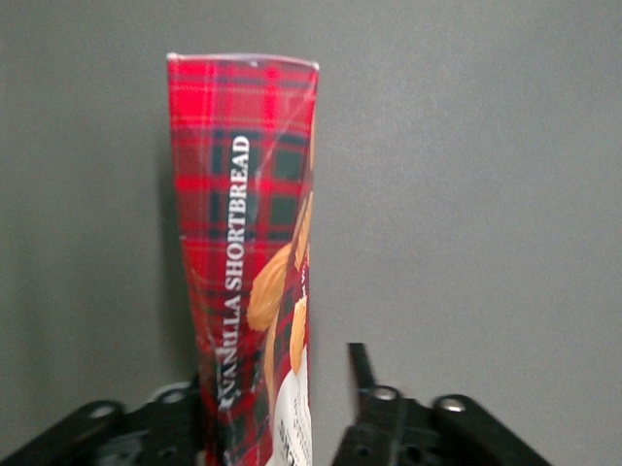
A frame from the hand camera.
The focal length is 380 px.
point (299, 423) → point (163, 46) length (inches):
8.0
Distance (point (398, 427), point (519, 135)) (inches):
7.3
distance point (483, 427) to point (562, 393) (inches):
7.4
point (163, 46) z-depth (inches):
7.6
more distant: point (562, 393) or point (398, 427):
point (562, 393)
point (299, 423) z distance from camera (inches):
7.3
